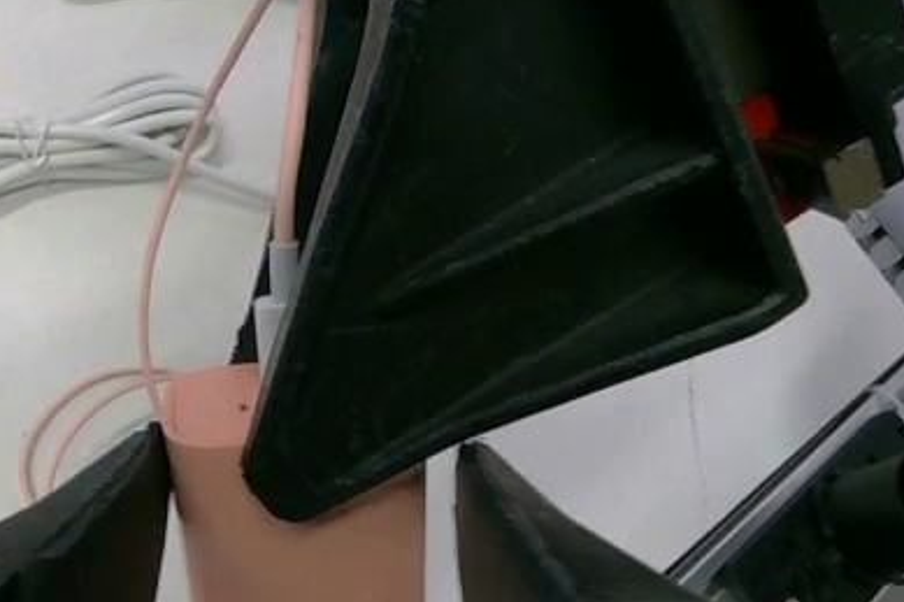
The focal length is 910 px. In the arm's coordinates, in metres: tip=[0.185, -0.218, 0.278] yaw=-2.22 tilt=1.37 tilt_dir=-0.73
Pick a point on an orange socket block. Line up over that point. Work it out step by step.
Orange socket block: at (340, 577)
Going straight down, the gripper lands at: (313, 457)
Offset right in the picture ≈ 0.008 m
Offset up in the picture ≈ -0.016 m
Picture right, in the arm's axes = (cos(yaw), sin(yaw)) = (cos(-2.22), sin(-2.22)) = (-0.605, -0.797)
Picture up, in the arm's axes = (-sin(yaw), cos(yaw)) = (0.797, -0.605)
Move = offset right · picture right + offset up · picture up = 0.008 · (-0.605, -0.797) + (-0.016) · (0.797, -0.605) = (-0.018, 0.003) m
Target = tip + move = (0.185, -0.218) + (-0.018, 0.003) = (0.167, -0.215) m
Length of the move = √((-0.018)² + 0.003²) = 0.018 m
Already lined up (within 0.02 m)? 0.018 < 0.02, so yes
